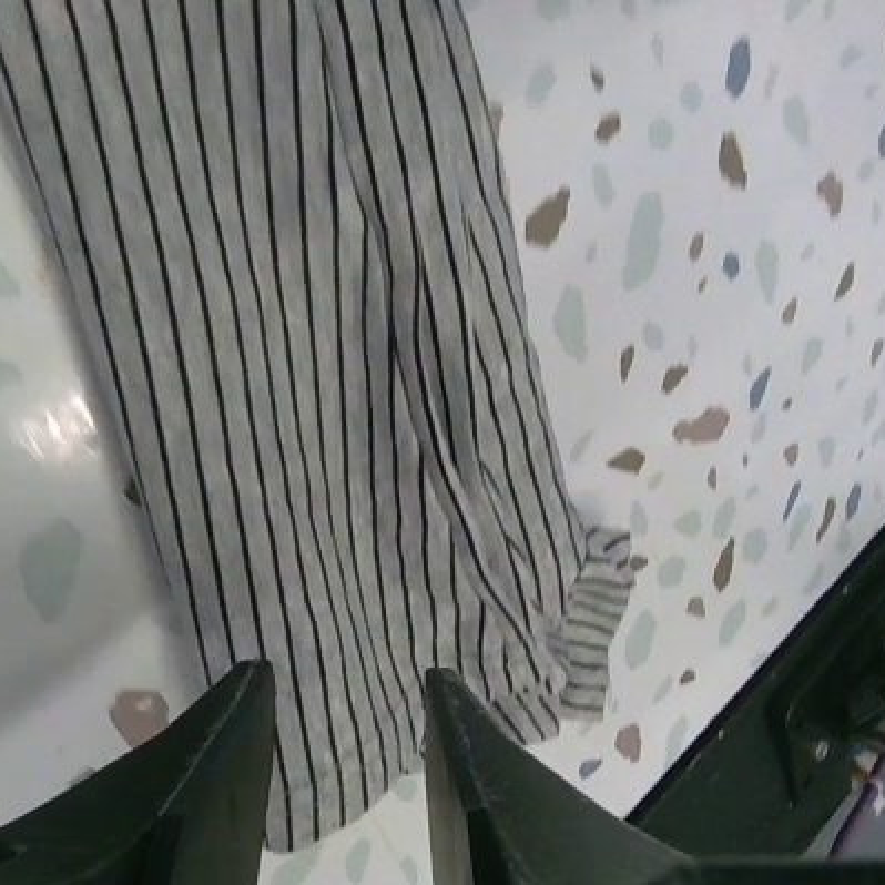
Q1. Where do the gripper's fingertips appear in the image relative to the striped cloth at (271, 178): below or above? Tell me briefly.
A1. In the image, the gripper's fingertips are below the striped cloth at (271, 178).

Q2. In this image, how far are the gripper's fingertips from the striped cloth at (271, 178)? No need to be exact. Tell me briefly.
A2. I estimate 4in.

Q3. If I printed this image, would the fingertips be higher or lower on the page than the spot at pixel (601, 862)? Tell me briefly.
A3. The fingertips are higher in the image.

